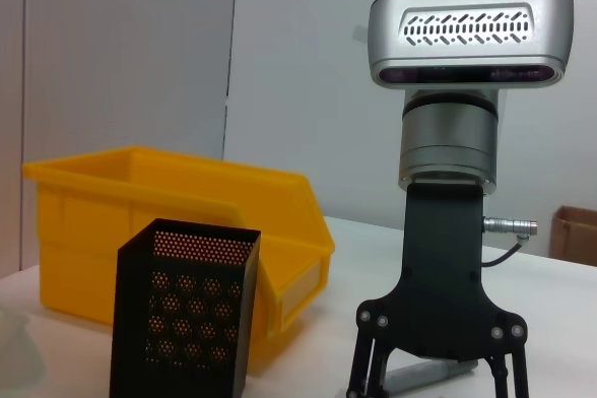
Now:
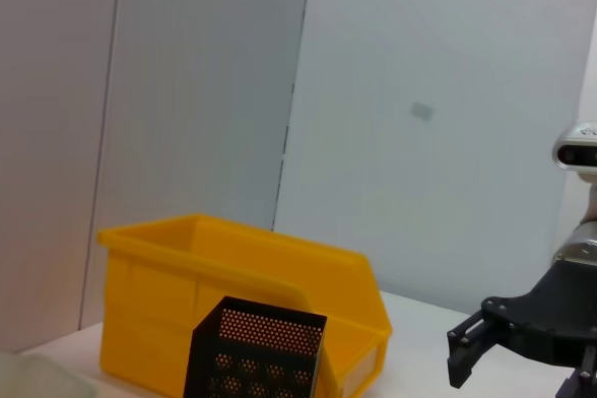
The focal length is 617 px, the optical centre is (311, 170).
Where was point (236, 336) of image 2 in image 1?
[170, 257]
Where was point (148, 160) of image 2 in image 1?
[77, 95]
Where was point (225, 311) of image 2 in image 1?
[158, 233]
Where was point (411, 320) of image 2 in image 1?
[359, 241]
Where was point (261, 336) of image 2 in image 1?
[196, 255]
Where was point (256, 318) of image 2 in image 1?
[190, 238]
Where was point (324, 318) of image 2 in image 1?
[257, 232]
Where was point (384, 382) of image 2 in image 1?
[330, 297]
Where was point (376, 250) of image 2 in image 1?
[323, 177]
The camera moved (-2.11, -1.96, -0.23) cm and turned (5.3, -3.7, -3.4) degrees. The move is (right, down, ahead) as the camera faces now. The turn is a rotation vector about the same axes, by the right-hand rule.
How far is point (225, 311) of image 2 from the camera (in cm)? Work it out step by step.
In image 1: (158, 233)
Lens distortion: small
Without the rotation = (158, 233) rotated by (-5.3, 3.7, 3.4) degrees = (193, 282)
Parallax in x = 193 - 225 = -32 px
Pixels from centre = 193 - 311 = -118 px
Depth = (focal length * move right - pixels from centre * move ahead) / parallax = (617 * (-2.11) - (-118) * (-0.23)) / (-32) = (-1301.87 - 27.14) / (-32) = -1329.01 / (-32) = 41.5 cm
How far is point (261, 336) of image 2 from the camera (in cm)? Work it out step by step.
In image 1: (196, 255)
Lens distortion: small
Without the rotation = (196, 255) rotated by (-5.3, 3.7, 3.4) degrees = (229, 307)
Parallax in x = 229 - 261 = -32 px
Pixels from centre = 229 - 311 = -82 px
Depth = (focal length * move right - pixels from centre * move ahead) / parallax = (617 * (-2.11) - (-82) * (-0.23)) / (-32) = (-1301.87 - 18.86) / (-32) = -1320.73 / (-32) = 41.3 cm
